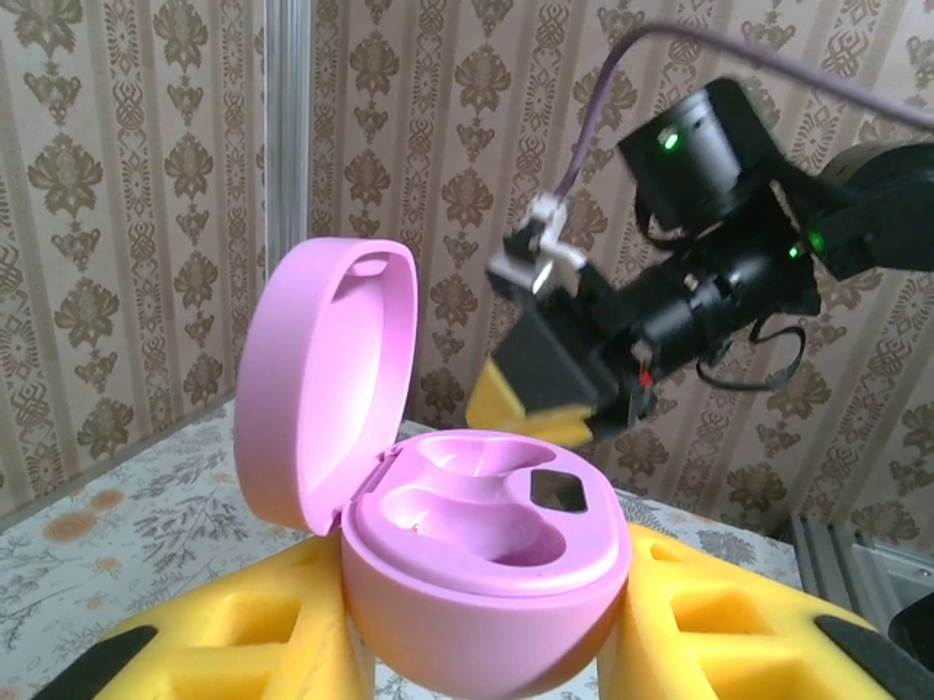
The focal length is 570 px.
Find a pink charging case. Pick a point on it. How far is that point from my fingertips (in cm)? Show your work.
Where the fingertips would meet: at (482, 558), depth ≈ 9.4 cm
Pink charging case: at (485, 579), depth ≈ 6.2 cm
Forward = object depth - fingertip depth = 6.2 - 9.4 = -3.2 cm
Right of the fingertips ≈ 0.0 cm
Down from the fingertips ≈ -0.9 cm
Straight-line distance = √(forward² + right² + down²) = √((-3.2)² + 0.0² + (-0.9)²) = 3.3 cm
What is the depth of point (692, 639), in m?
0.061
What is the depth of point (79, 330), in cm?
56.8
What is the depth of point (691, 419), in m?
0.691
